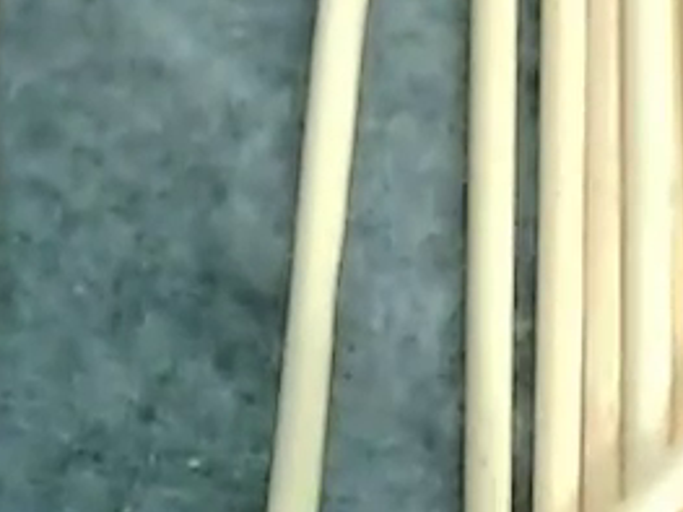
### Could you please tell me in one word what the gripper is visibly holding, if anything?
Nothing

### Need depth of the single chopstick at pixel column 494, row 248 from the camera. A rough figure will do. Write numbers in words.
One hundred fifty-six millimetres

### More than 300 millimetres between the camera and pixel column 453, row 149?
No

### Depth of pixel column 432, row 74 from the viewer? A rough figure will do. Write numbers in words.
One hundred sixty-five millimetres

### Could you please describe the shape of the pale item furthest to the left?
It is a long, thin, nearly straight rod.

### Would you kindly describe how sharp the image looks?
Somewhat blurry and low in detail

